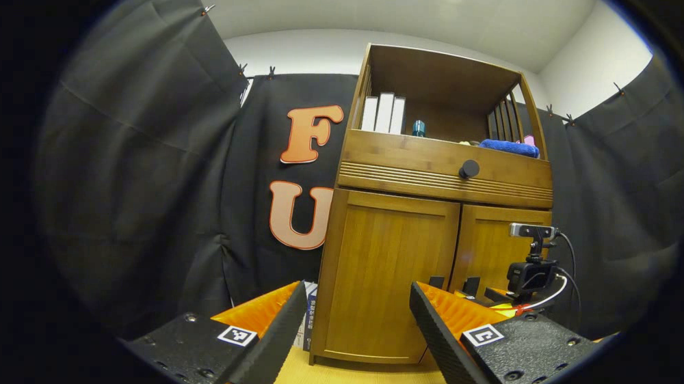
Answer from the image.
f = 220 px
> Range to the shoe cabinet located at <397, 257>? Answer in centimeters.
Around 42.2 centimeters.
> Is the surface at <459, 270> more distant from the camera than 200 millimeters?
yes
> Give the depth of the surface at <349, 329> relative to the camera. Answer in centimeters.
It's roughly 41.1 centimeters from the lens.
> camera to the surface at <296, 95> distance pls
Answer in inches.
Its depth is about 40.3 inches.
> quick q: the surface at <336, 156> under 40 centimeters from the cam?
no
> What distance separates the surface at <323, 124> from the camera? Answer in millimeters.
That's 936 millimeters.
